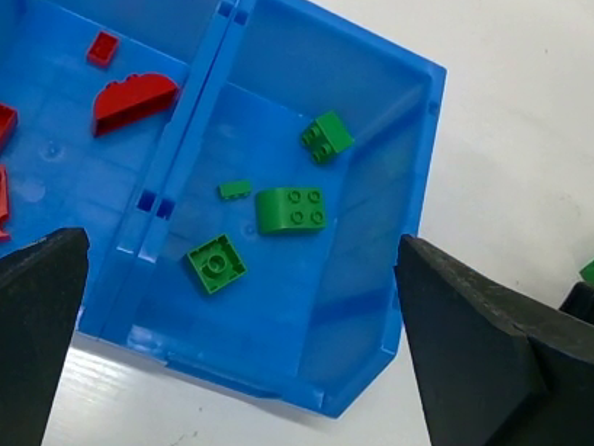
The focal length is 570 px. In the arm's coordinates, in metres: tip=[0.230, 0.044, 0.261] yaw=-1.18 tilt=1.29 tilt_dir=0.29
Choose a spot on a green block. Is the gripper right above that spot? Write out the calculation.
Green block: pixel (282, 208)
Spot straight below the gripper: (134, 335)
Offset right in the image ≈ 0.103 m
Offset up in the image ≈ 0.099 m
Image right, in the arm's axes = (cos(yaw), sin(yaw)) = (cos(-1.18), sin(-1.18)) = (0.381, -0.925)
Image up, in the arm's axes = (-sin(yaw), cos(yaw)) = (0.925, 0.381)
Move = offset right × image right + offset up × image up = 0.103 × (0.381, -0.925) + 0.099 × (0.925, 0.381) = (0.131, -0.058) m
Goal = tip + move = (0.230, 0.044) + (0.131, -0.058) = (0.361, -0.014) m
Distance to move = √(0.131² + (-0.058)²) = 0.143 m
Lined up (within 0.02 m)? 0.143 ≥ 0.02, so no
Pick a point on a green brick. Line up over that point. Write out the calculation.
Green brick: pixel (327, 138)
Spot straight below the gripper: (134, 335)
Offset right in the image ≈ 0.134 m
Offset up in the image ≈ 0.156 m
Image right, in the arm's axes = (cos(yaw), sin(yaw)) = (cos(-1.18), sin(-1.18)) = (0.381, -0.925)
Image up, in the arm's axes = (-sin(yaw), cos(yaw)) = (0.925, 0.381)
Move = offset right × image right + offset up × image up = 0.134 × (0.381, -0.925) + 0.156 × (0.925, 0.381) = (0.195, -0.065) m
Goal = tip + move = (0.230, 0.044) + (0.195, -0.065) = (0.425, -0.021) m
Distance to move = √(0.195² + (-0.065)²) = 0.206 m
Lined up before the move (within 0.02 m)? 0.206 ≥ 0.02, so no
